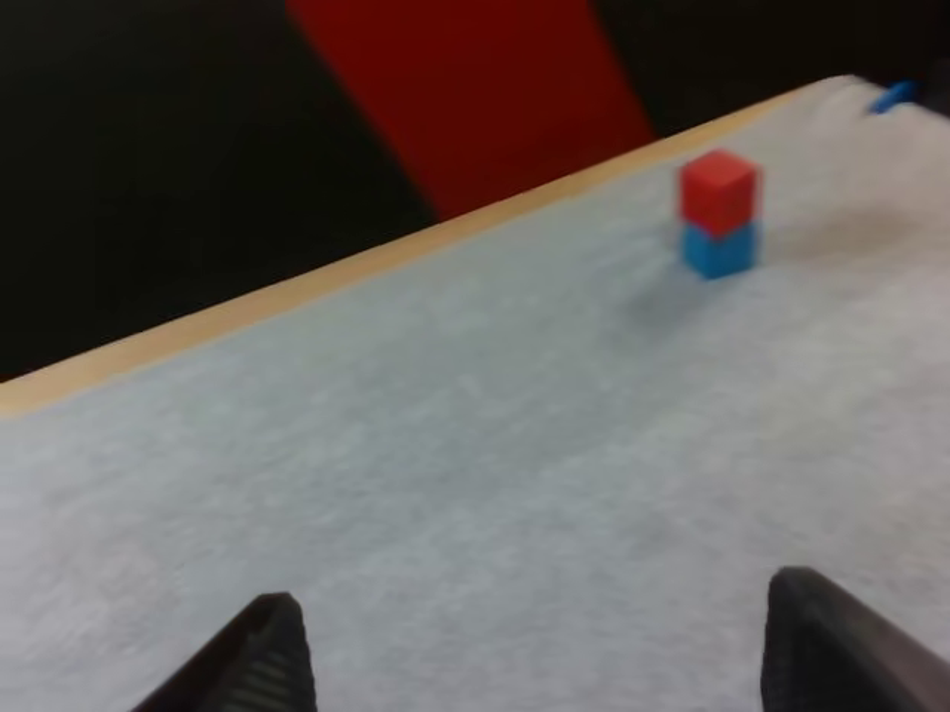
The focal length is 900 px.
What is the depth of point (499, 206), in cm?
75.0
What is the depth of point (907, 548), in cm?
46.1
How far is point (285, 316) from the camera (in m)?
0.666
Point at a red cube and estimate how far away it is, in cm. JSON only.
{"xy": [717, 181], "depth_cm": 59.9}
